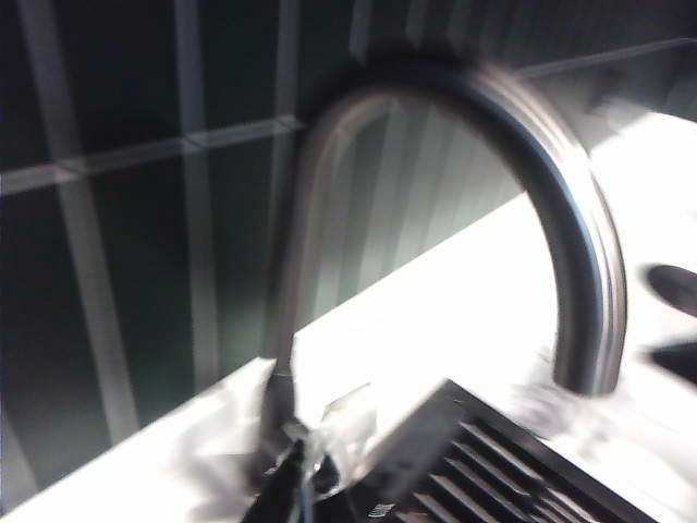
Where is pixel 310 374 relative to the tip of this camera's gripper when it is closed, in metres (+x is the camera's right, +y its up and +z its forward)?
(-0.045, -0.090, 0.471)

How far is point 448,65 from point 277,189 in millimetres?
232

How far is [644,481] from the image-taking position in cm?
51.8

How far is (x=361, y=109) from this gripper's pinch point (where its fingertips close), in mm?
181

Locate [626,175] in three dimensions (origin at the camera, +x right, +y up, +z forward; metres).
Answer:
(0.668, 0.215, 1.236)

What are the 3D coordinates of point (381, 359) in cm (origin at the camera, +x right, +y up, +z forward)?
(2.9, -11.8, 60.6)

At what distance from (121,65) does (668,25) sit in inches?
53.26

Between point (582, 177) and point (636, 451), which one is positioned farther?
point (636, 451)

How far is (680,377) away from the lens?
487mm

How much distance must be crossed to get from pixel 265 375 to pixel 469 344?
0.352 meters

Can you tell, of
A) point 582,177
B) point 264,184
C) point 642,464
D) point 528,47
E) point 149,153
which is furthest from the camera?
point 528,47

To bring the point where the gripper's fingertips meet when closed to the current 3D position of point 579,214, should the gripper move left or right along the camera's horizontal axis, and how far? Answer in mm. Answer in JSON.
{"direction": "right", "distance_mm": 85}

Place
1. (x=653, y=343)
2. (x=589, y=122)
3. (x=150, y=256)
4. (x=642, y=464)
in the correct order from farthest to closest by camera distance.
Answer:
1. (x=589, y=122)
2. (x=653, y=343)
3. (x=642, y=464)
4. (x=150, y=256)

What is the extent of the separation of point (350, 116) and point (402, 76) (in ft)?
0.147

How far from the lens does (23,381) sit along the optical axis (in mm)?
303

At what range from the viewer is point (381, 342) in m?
0.628

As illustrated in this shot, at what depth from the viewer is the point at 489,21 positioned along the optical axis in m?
0.536

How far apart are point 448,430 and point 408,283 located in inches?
8.04

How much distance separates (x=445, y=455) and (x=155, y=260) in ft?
1.185

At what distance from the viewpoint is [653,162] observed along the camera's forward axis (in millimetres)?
1346

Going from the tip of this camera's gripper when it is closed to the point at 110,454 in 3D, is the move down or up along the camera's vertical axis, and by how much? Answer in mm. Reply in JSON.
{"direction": "down", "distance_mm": 113}

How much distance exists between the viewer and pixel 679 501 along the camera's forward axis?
503 millimetres

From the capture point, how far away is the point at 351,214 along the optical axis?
50.2 cm

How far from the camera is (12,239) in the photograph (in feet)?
0.850

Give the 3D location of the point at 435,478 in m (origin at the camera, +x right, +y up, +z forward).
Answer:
(0.086, -0.241, 0.554)

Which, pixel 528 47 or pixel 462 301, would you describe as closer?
pixel 528 47
